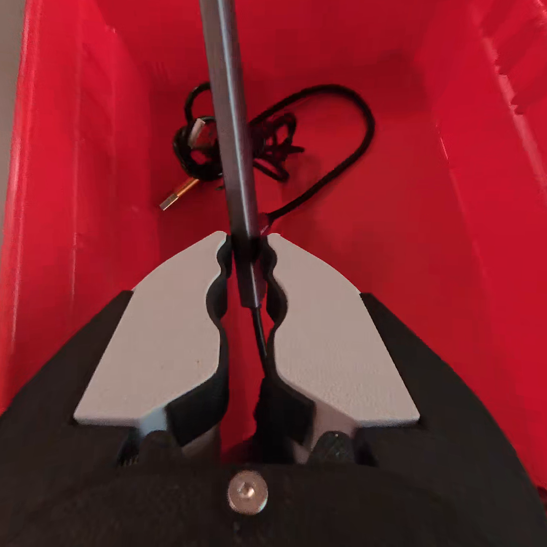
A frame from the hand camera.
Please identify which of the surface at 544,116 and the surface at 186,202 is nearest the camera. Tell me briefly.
I'd say the surface at 544,116.
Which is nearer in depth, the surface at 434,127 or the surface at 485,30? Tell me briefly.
Going with the surface at 485,30.
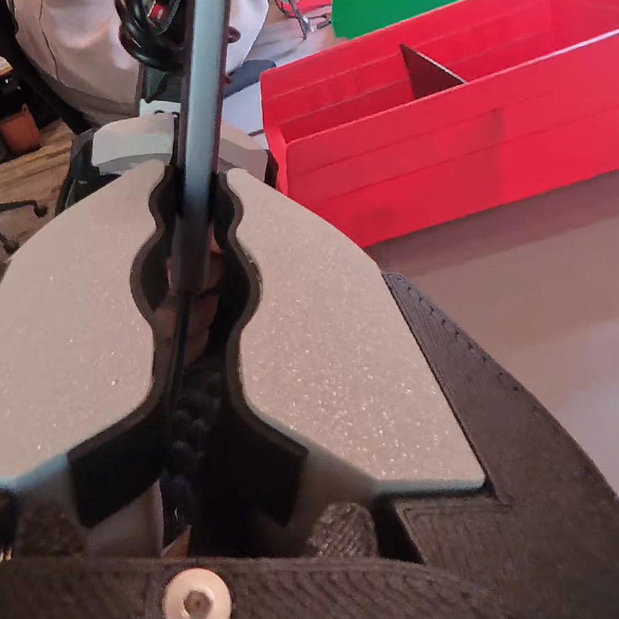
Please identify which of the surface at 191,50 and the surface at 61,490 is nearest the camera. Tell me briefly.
I'd say the surface at 61,490.
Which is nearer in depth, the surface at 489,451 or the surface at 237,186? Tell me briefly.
Going with the surface at 489,451.
